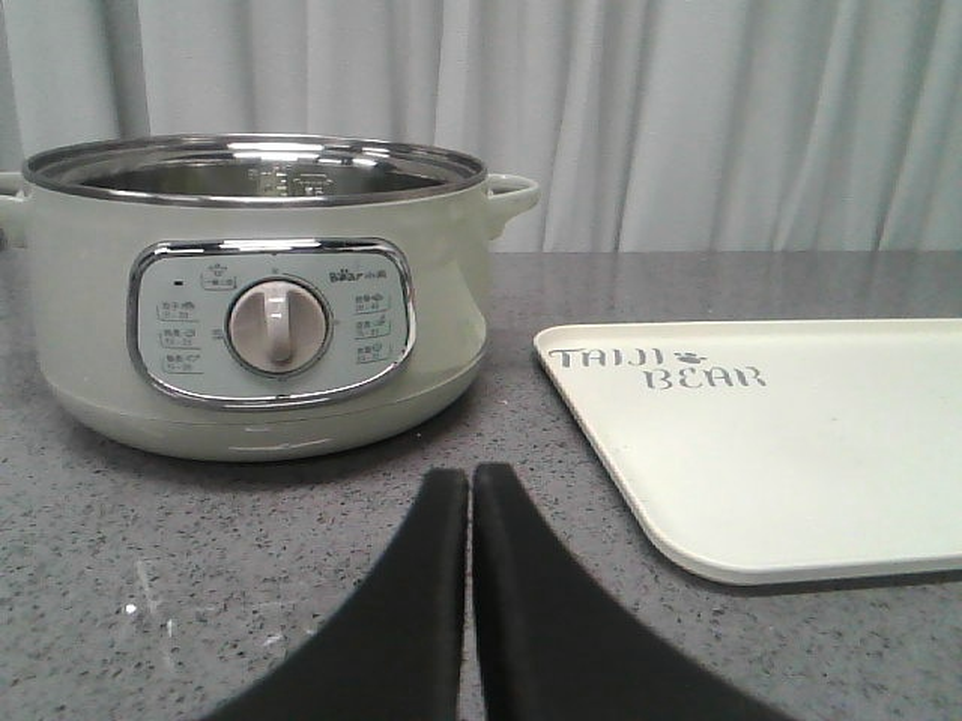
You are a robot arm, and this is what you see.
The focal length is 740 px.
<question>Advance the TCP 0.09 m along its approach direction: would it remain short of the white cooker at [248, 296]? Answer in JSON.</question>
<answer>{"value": true}</answer>
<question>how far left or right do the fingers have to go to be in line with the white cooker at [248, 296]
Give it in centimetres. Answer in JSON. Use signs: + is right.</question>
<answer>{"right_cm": -8.5}</answer>
